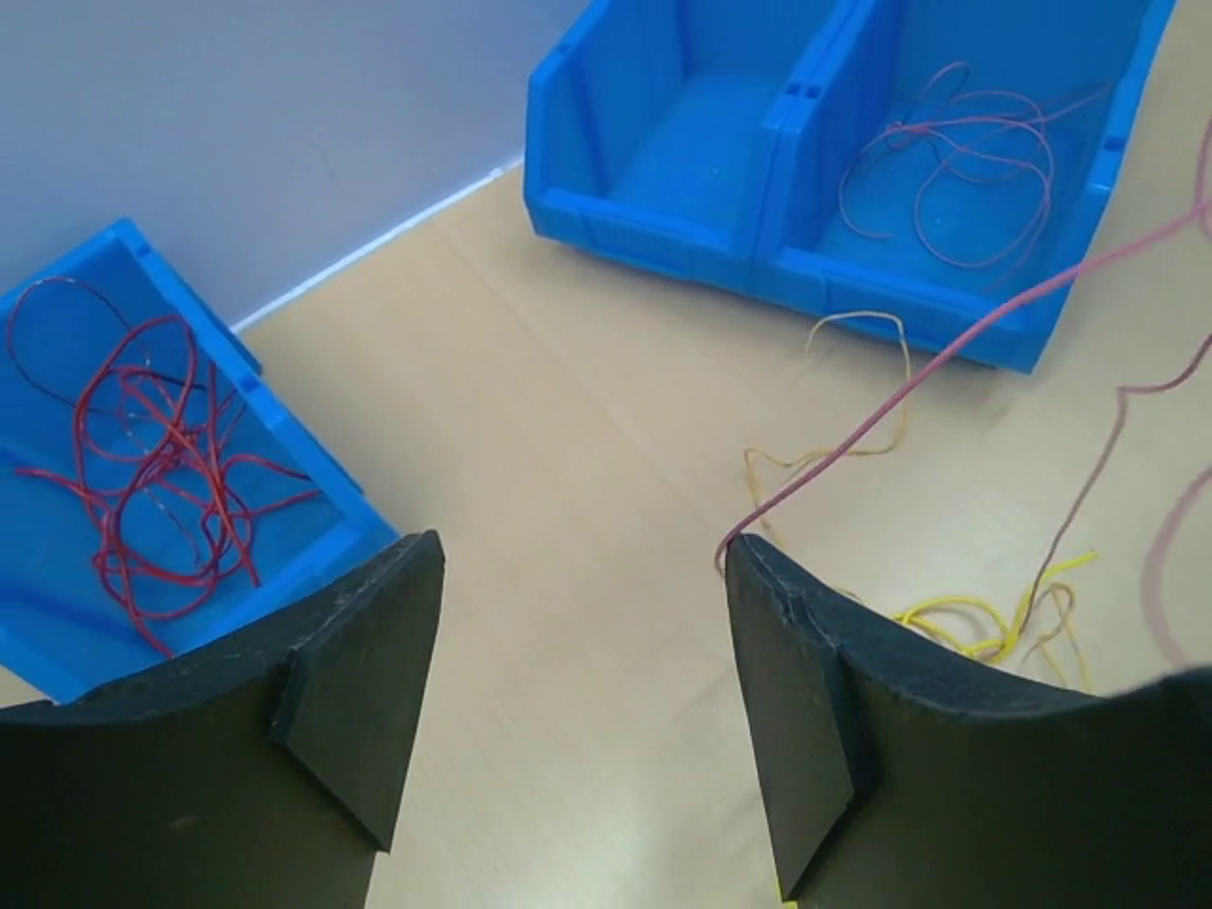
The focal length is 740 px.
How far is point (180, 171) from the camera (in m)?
0.435
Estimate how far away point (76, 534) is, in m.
0.411
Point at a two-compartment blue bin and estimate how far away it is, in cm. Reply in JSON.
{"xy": [695, 127], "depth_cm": 54.0}
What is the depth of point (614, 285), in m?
0.484
